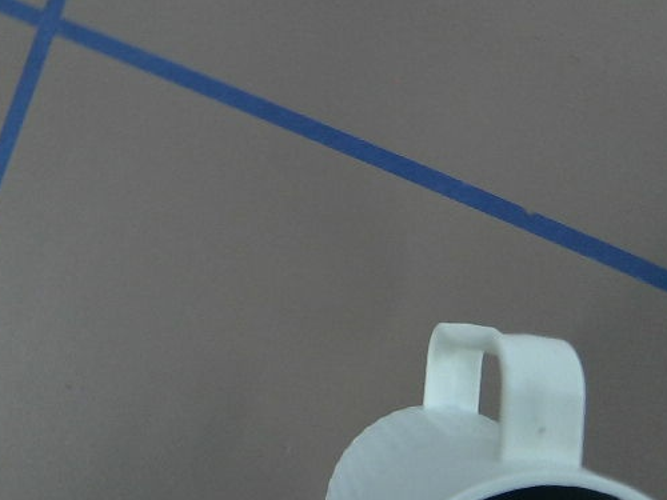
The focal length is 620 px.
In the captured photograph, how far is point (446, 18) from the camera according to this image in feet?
1.03

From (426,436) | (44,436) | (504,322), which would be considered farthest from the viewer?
(44,436)

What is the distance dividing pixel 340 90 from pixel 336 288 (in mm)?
101

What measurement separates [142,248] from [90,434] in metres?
0.11

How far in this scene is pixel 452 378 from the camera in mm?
220

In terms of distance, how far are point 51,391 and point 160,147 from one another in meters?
0.15

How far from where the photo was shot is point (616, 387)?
12.12 inches

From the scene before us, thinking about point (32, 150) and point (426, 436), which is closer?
point (426, 436)

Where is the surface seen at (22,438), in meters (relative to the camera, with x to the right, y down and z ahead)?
(-0.174, 0.105, 0.333)

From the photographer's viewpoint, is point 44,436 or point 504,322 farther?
point 44,436

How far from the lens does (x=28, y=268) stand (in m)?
0.33

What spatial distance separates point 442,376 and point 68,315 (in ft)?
0.70

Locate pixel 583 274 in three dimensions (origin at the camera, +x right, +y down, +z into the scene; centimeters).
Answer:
(12.2, 1.2, 30.9)

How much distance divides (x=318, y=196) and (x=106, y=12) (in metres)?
0.15

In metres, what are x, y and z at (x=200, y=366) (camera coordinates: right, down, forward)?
(-0.071, 0.062, 0.325)

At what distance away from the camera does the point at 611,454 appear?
0.31 meters

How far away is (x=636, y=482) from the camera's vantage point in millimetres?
307

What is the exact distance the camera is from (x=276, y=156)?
0.32 metres

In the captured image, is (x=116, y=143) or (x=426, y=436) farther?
(x=116, y=143)

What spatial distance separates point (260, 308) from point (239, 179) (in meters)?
0.07

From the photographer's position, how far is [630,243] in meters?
0.31

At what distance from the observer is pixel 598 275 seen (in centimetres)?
30.8

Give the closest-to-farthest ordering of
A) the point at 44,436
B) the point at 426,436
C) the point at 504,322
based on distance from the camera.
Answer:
the point at 426,436 < the point at 504,322 < the point at 44,436
